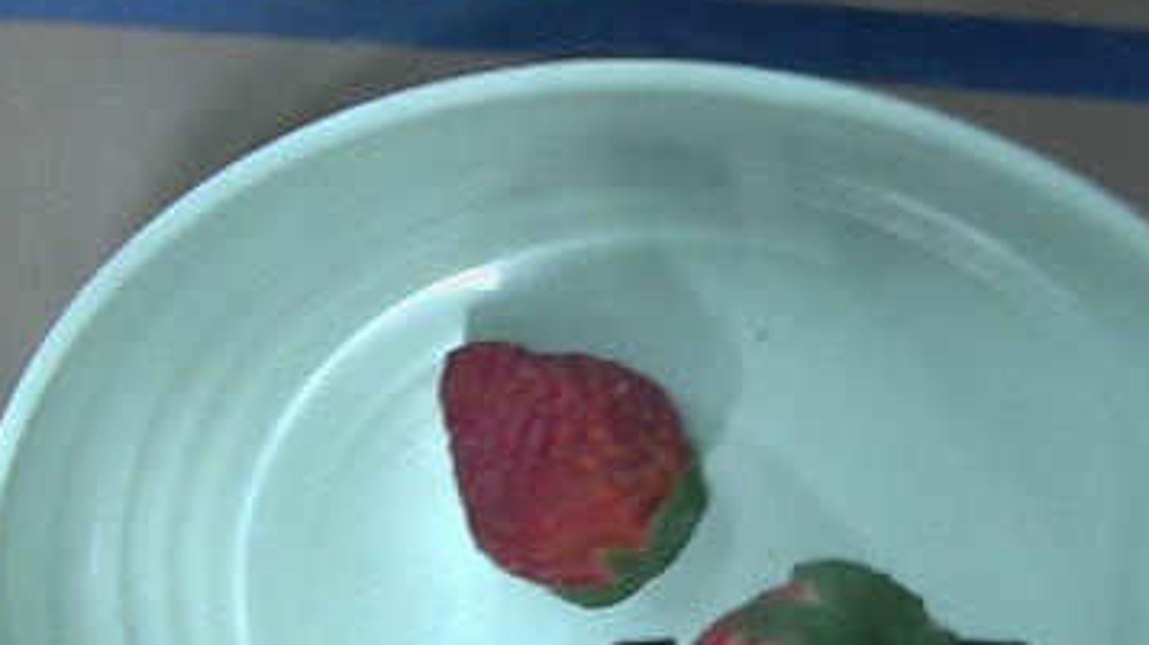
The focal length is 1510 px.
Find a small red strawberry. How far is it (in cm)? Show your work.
Location: (579, 478)
Edges: (548, 356), (609, 600)
Span in the image = sqrt((609 - 548)**2 + (600 - 356)**2) = 252 px
True span ~ 3.5 cm
Depth = focal length * true span / span in the image = 1510 * 3.5 / 252 = 21.0 cm
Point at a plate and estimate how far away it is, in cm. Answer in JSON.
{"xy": [953, 375], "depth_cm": 20.4}
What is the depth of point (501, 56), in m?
0.194
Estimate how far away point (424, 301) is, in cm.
20.0
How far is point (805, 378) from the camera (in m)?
0.207
